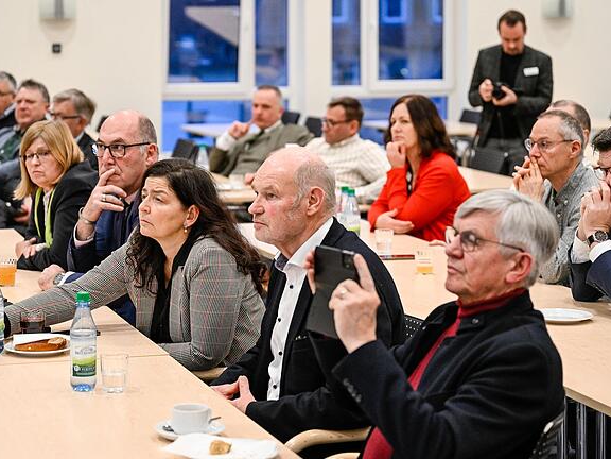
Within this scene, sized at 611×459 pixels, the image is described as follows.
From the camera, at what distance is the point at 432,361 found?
8.24ft

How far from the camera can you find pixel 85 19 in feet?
37.2

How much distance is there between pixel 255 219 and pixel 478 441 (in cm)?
134

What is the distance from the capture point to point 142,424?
9.19ft

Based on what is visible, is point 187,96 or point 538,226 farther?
point 187,96

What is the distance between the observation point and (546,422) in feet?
7.65

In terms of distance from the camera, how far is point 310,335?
8.68 feet

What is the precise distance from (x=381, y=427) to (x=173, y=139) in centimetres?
1022

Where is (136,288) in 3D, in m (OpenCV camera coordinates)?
(-0.56, 0.20, 4.01)

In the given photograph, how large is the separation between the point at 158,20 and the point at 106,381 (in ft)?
29.0

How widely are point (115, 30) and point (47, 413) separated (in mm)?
8923

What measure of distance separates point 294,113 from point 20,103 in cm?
328

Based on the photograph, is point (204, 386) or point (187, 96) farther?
point (187, 96)

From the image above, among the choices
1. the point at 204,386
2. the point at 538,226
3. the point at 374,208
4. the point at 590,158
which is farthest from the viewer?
the point at 590,158

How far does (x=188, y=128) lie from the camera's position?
11.6 metres

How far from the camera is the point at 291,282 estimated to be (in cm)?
341

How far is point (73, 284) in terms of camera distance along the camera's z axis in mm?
3968

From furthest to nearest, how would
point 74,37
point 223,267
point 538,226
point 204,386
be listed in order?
point 74,37 > point 223,267 > point 204,386 > point 538,226

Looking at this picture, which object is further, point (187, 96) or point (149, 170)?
point (187, 96)

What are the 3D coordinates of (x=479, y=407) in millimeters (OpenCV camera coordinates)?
(328, 334, 2272)

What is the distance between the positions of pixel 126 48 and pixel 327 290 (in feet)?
30.6

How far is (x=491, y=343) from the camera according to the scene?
2.34m

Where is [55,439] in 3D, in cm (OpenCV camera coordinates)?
(-55, 46, 269)
